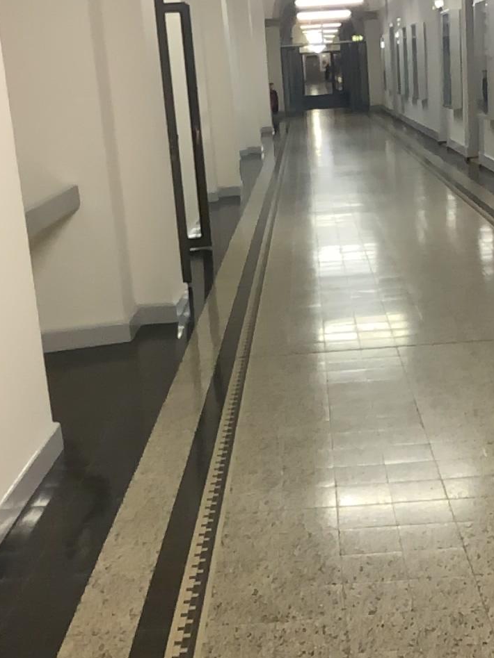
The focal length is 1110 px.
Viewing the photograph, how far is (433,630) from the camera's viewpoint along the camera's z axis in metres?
3.03

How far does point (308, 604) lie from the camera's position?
324cm

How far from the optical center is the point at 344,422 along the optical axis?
15.8ft

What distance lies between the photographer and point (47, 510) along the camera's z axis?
4139 mm

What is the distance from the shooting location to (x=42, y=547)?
150 inches
